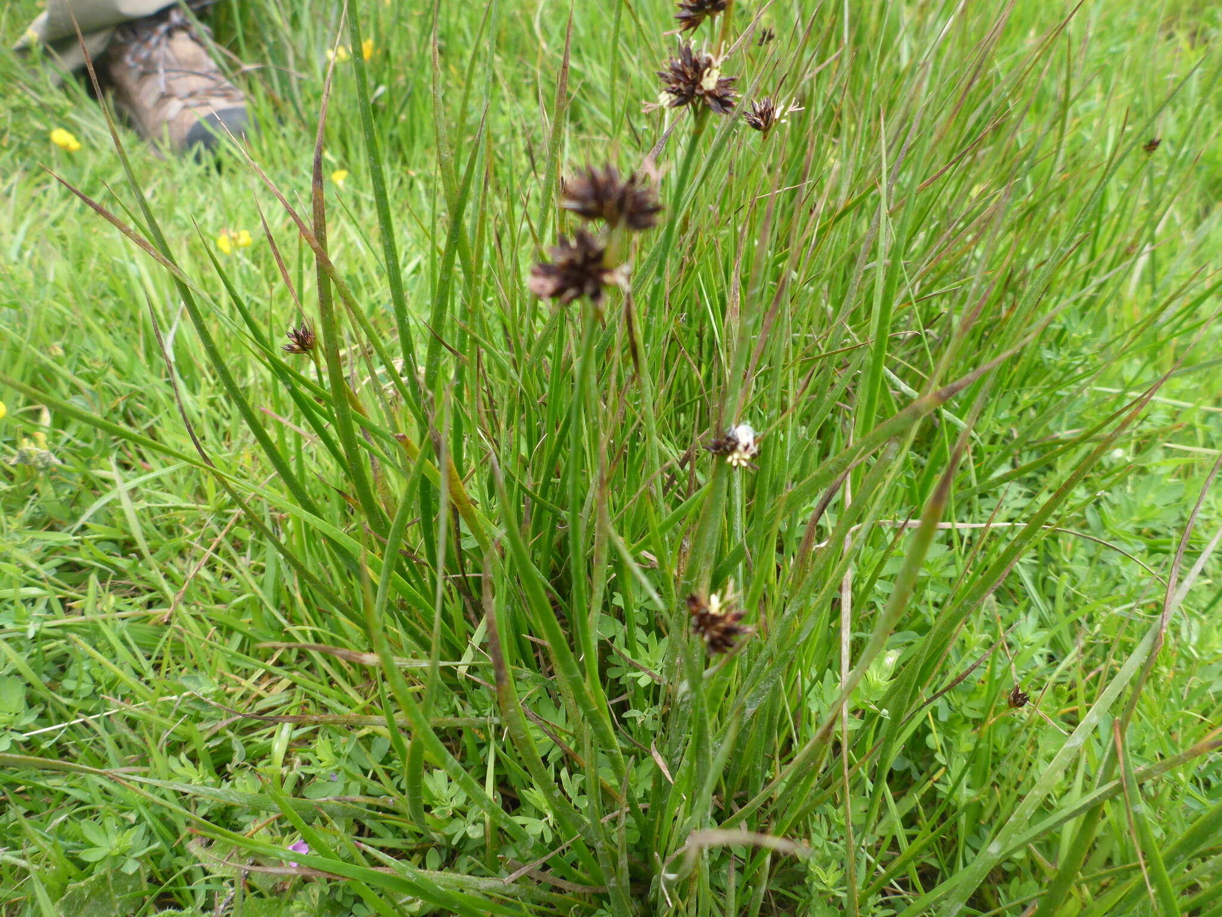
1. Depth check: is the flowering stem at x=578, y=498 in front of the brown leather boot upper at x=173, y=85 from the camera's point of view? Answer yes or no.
Yes.
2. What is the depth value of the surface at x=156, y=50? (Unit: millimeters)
About 1035 mm.
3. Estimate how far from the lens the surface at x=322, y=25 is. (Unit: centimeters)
About 97.1 cm.
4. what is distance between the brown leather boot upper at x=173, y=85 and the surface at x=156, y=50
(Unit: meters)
About 0.066 m.
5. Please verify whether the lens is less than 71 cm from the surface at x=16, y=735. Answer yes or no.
Yes.
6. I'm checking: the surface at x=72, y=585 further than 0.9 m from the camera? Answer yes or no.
No.
